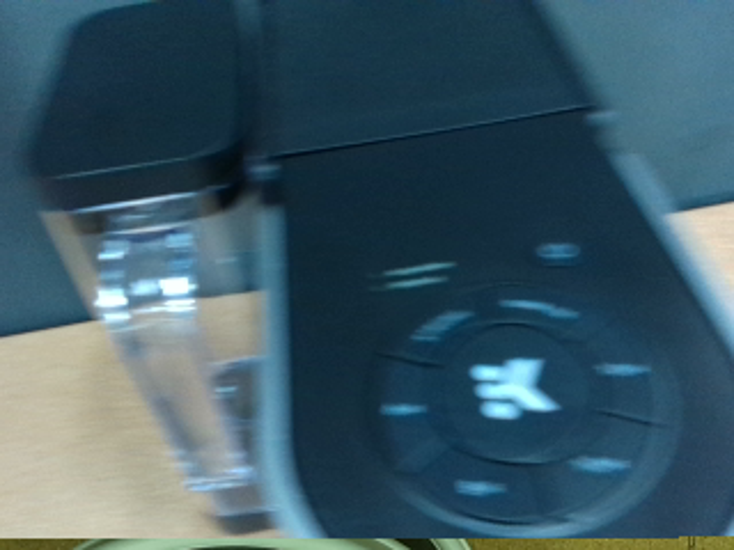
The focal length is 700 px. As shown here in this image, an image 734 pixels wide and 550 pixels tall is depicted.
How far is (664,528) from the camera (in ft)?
0.469

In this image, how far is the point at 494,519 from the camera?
14.6 cm

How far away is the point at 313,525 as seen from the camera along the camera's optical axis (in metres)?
0.147

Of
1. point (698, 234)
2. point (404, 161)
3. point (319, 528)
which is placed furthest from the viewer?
point (698, 234)

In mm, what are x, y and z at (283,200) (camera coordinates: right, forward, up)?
(-30, 220, 23)

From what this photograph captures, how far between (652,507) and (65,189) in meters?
0.203

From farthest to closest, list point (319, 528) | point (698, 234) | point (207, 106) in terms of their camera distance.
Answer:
point (698, 234)
point (207, 106)
point (319, 528)

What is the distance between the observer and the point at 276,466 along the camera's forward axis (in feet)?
0.513

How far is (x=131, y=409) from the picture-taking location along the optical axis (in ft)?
1.733

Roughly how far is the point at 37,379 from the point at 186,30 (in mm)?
367

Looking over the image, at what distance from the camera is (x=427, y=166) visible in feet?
0.742

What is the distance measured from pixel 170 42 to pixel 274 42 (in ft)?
0.140

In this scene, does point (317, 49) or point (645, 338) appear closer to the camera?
point (645, 338)

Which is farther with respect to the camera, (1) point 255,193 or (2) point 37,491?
(2) point 37,491

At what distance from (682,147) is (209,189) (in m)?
0.487

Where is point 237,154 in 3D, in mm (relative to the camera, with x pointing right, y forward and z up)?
(-50, 250, 43)

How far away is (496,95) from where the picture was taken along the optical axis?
25.0 centimetres

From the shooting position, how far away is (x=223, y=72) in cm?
27.1

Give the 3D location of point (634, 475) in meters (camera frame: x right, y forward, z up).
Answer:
(0.055, 0.151, -0.043)

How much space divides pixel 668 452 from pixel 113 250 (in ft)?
0.631

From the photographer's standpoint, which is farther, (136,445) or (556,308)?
(136,445)

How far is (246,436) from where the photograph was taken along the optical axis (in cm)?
31.9

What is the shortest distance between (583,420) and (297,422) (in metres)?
0.066
